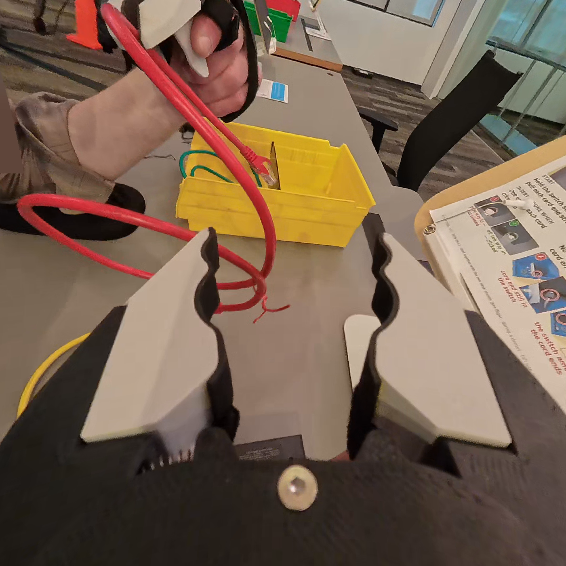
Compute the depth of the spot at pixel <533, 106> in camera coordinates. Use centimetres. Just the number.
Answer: 421.1
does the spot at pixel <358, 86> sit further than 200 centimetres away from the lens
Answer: yes
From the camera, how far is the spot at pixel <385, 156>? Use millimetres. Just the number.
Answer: 2740
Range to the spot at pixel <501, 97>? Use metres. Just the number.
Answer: 0.899
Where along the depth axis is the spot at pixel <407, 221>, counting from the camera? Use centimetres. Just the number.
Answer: 67.6
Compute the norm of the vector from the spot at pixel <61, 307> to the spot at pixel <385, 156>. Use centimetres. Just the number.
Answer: 286.6
